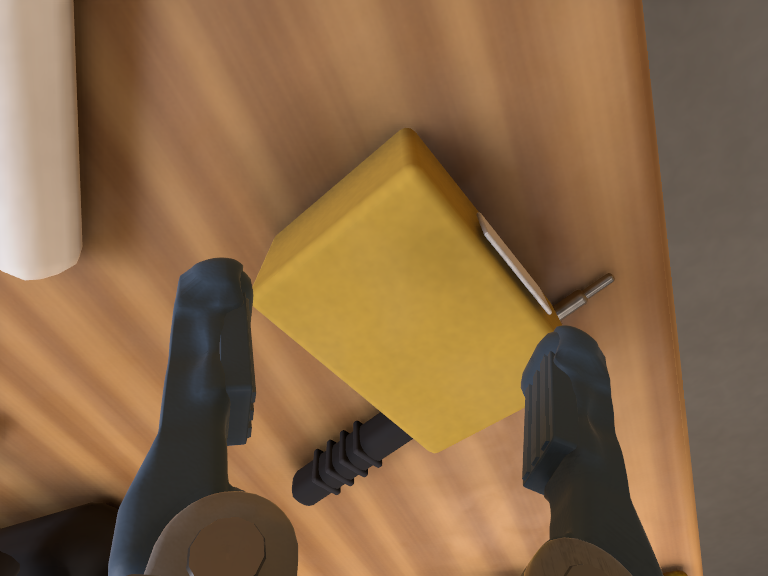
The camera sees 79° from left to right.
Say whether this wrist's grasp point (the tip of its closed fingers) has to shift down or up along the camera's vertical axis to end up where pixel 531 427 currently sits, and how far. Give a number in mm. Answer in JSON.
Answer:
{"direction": "down", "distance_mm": 22}

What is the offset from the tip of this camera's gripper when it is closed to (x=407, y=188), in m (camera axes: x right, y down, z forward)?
(0.005, -0.045, 0.041)

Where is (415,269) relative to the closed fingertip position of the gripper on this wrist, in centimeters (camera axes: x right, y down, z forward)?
(0.9, -1.7, 5.8)

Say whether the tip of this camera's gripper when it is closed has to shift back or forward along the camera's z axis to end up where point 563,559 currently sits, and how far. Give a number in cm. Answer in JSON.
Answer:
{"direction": "back", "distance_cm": 5.5}

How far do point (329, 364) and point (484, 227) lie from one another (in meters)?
0.090

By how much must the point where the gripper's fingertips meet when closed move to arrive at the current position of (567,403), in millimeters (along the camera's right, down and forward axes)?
(36, 15, -23)

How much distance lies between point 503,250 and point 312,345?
8.9 cm

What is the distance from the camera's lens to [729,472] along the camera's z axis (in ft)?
4.872

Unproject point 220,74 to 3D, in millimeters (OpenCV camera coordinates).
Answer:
(-70, -91, 199)

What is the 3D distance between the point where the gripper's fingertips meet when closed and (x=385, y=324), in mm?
73

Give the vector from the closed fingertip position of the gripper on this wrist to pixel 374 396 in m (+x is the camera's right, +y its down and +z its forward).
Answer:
(-0.007, 0.041, 0.096)

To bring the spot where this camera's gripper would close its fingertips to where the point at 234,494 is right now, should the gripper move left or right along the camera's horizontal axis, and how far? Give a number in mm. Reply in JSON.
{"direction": "left", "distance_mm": 24}

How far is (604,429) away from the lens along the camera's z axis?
0.321 ft

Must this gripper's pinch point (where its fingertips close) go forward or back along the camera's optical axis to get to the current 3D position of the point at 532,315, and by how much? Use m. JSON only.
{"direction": "forward", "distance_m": 0.071}

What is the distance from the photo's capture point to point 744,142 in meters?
0.925

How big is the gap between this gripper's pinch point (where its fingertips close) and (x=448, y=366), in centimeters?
9.3

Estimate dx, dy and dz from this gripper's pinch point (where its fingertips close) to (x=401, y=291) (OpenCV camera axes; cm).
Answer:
(0.4, -0.8, 6.4)

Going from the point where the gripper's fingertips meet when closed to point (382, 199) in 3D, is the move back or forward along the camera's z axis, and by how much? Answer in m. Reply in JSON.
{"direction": "forward", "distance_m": 0.043}

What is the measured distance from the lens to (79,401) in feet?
1.001

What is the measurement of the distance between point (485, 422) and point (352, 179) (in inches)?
5.19
